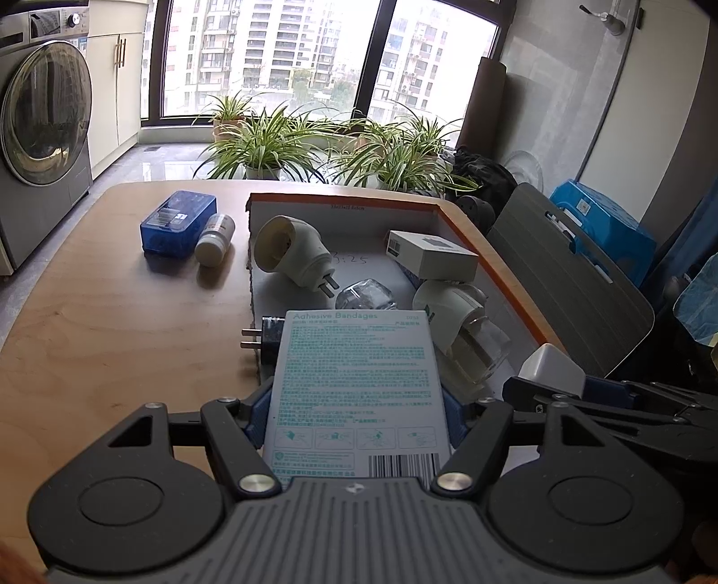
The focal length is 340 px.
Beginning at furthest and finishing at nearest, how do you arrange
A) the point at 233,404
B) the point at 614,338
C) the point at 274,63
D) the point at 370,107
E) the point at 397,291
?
the point at 370,107 → the point at 274,63 → the point at 614,338 → the point at 397,291 → the point at 233,404

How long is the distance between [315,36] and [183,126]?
86.4 cm

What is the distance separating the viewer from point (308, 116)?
5.112ft

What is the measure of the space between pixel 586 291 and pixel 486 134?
1.234 m

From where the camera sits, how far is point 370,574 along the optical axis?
0.124 ft

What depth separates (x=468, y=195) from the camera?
129.2 cm

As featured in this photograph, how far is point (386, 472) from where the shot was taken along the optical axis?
0.106 metres

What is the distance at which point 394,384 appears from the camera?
128mm

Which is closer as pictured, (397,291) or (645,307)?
(397,291)

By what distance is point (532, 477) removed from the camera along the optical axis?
57 millimetres

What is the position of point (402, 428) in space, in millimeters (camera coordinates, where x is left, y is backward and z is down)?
(-16, -116, 44)

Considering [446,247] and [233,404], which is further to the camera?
[446,247]

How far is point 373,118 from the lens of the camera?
1709 mm

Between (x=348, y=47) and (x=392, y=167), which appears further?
(x=348, y=47)

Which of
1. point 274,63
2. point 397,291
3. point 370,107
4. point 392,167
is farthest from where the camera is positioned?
point 370,107

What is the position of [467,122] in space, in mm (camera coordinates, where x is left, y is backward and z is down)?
(-566, -1485, -958)

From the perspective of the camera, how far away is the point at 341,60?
1.451m

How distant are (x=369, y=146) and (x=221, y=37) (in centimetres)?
111.5

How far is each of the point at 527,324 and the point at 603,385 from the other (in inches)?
4.49

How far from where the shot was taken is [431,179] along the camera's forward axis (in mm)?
1190

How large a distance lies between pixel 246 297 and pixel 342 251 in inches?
4.78

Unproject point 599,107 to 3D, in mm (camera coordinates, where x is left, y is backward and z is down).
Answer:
(-954, -886, -793)

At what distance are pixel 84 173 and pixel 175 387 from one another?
52.05 inches
